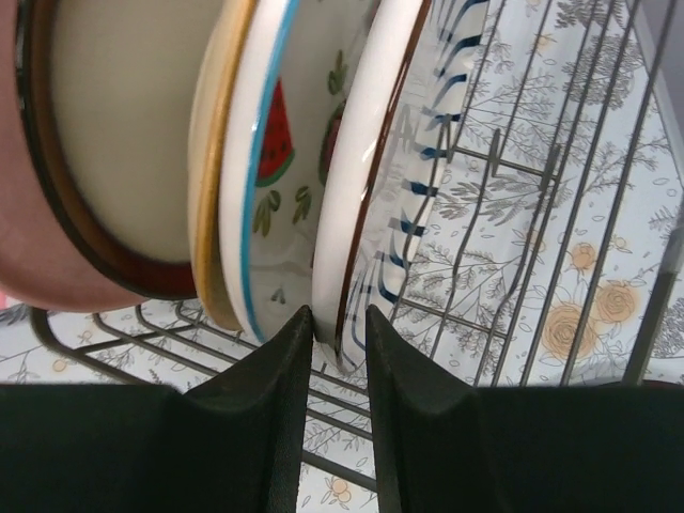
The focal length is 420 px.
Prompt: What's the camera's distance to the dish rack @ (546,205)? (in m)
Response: Roughly 0.303m from the viewpoint.

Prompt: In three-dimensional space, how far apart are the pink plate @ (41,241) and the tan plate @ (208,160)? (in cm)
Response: Looks like 8.7cm.

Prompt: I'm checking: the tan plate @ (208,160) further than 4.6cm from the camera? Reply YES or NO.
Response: YES

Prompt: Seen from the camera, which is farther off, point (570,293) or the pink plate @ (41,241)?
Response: Point (570,293) lies farther out.

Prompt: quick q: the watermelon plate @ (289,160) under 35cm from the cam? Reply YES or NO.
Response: YES

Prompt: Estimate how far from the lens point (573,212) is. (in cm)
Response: Depth: 30.1cm.

